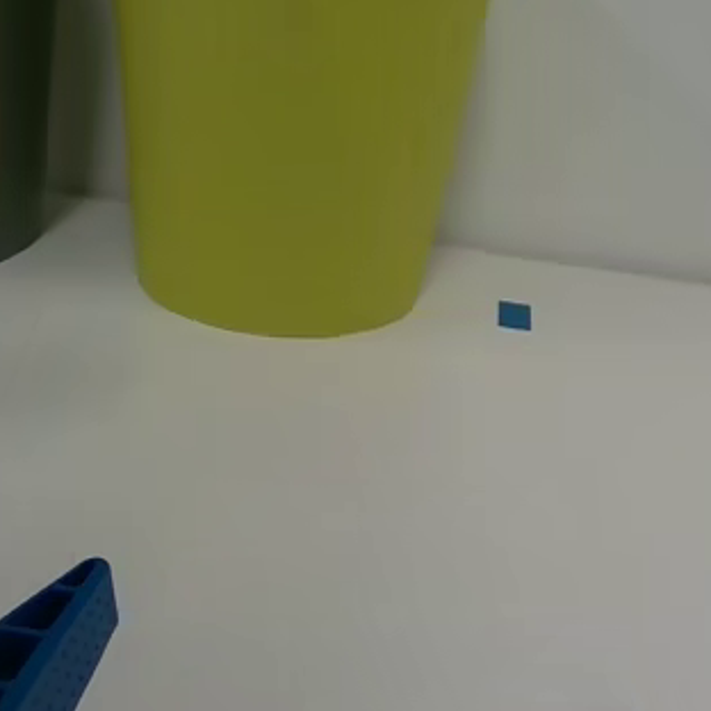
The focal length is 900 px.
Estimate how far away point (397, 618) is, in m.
0.28
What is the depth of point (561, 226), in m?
0.60
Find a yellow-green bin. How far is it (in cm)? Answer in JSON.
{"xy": [299, 48], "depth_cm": 37.8}
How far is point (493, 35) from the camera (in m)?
0.55
